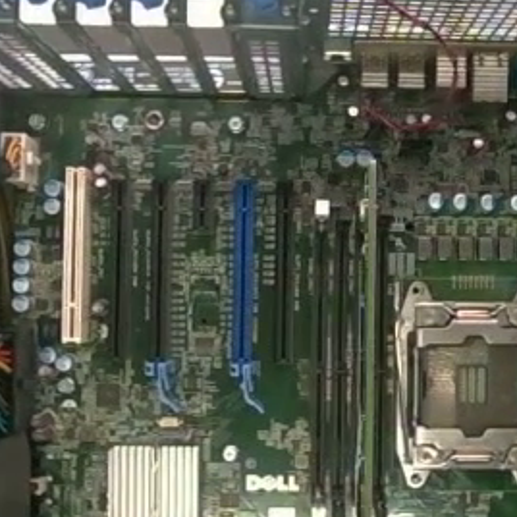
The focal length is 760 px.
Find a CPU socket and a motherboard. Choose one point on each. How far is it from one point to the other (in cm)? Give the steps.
CPU socket: at (473, 409), depth: about 38.1 cm
Motherboard: at (305, 307), depth: about 38.2 cm
Difference in the image plane: about 9.8 cm
Depth difference = 38.2 - 38.1 = 0.1 cm
Straight-line distance = sqrt(difference in the image plane^2 + depth difference^2) = sqrt(9.8^2 + 0.1^2) = 9.8 cm
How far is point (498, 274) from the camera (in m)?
0.385
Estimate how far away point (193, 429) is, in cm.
37.6
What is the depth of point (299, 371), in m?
0.382
